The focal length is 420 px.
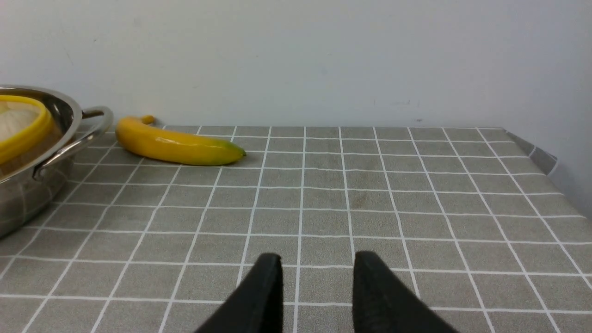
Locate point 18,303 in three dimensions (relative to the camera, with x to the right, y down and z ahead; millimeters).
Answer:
(-223, 100, 326)

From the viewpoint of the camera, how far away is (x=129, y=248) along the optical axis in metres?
0.380

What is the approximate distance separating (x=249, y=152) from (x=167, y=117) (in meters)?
0.153

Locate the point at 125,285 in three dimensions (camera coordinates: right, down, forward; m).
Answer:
(-0.146, 0.090, 0.343)

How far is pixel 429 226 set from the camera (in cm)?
40.6

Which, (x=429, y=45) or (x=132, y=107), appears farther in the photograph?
(x=132, y=107)

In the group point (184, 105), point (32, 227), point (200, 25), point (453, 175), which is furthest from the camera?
point (184, 105)

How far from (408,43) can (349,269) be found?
319 mm

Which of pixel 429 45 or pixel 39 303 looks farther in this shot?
pixel 429 45

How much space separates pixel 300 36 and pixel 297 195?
8.41 inches

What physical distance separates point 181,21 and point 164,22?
0.021m

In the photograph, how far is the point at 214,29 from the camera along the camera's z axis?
530mm

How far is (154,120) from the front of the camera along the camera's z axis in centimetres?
60.1

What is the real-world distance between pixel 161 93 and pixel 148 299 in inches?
13.15

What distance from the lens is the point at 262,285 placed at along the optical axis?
94 millimetres

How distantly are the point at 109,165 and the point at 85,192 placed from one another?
5.5 cm

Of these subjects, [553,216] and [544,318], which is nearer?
[544,318]

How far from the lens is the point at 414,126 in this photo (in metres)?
0.601

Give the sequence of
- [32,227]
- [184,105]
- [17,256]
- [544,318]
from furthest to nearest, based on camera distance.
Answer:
[184,105]
[32,227]
[17,256]
[544,318]

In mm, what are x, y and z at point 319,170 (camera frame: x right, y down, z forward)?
(18, -4, 494)

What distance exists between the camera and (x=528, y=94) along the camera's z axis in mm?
570

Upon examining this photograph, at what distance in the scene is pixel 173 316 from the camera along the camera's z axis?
0.317 meters

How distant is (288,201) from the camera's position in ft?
1.444
